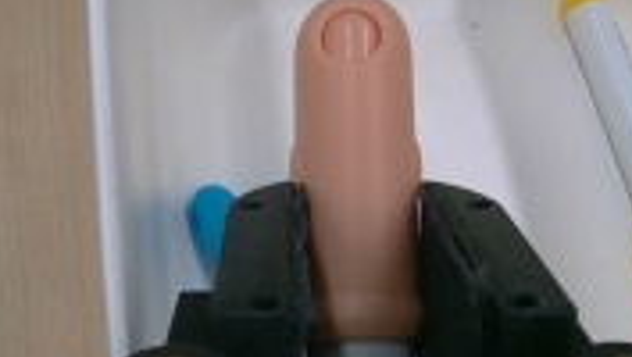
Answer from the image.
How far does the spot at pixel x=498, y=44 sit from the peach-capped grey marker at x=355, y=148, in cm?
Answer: 16.6
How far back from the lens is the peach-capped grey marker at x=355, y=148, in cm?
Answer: 11.2
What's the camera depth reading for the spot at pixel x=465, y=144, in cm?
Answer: 25.1
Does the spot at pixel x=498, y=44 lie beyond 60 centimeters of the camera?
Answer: No
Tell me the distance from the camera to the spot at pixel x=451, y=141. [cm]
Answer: 25.1
